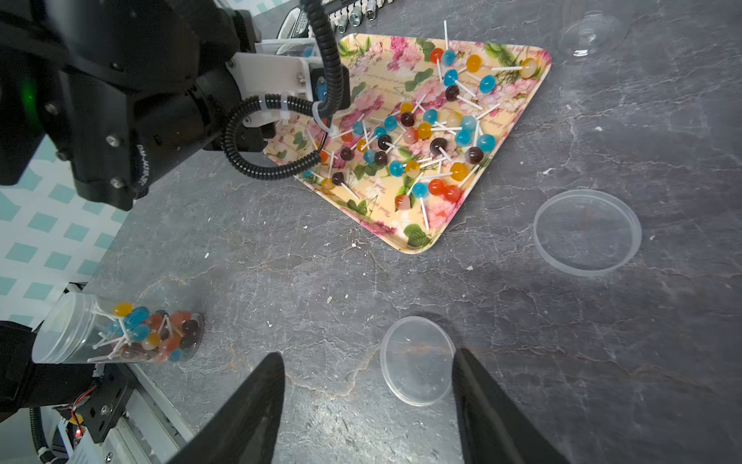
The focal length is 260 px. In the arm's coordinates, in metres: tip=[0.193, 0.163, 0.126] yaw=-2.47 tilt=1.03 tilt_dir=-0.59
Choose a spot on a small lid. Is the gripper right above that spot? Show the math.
Small lid: at (418, 348)
Spot straight below the gripper: (439, 374)
Gap right in the image ≈ -0.013 m
Gap up in the image ≈ 0.016 m
Image right, in the arm's axes = (cos(yaw), sin(yaw)) = (cos(-2.47), sin(-2.47)) = (-0.783, -0.622)
Image up, in the arm's axes = (-sin(yaw), cos(yaw)) = (0.622, -0.783)
Move = gap right × image right + gap up × image up = -0.013 × (-0.783, -0.622) + 0.016 × (0.622, -0.783) = (0.020, -0.004) m
Target = tip + move = (0.193, 0.163) + (0.020, -0.004) = (0.213, 0.159) m
Length of the move = √(0.020² + (-0.004)²) = 0.02040 m
Lined up (within 0.02 m)? 0.02040 ≥ 0.02, so no
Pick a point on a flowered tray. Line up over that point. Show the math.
Flowered tray: at (392, 70)
Spot straight below the gripper: (439, 374)
Gap right in the image ≈ -0.015 m
Gap up in the image ≈ 0.317 m
Image right, in the arm's axes = (cos(yaw), sin(yaw)) = (cos(-2.47), sin(-2.47)) = (-0.783, -0.622)
Image up, in the arm's axes = (-sin(yaw), cos(yaw)) = (0.622, -0.783)
Move = gap right × image right + gap up × image up = -0.015 × (-0.783, -0.622) + 0.317 × (0.622, -0.783) = (0.209, -0.239) m
Target = tip + move = (0.193, 0.163) + (0.209, -0.239) = (0.402, -0.076) m
Length of the move = √(0.209² + (-0.239)²) = 0.317 m
Lined up before moving (within 0.02 m)? 0.317 ≥ 0.02, so no
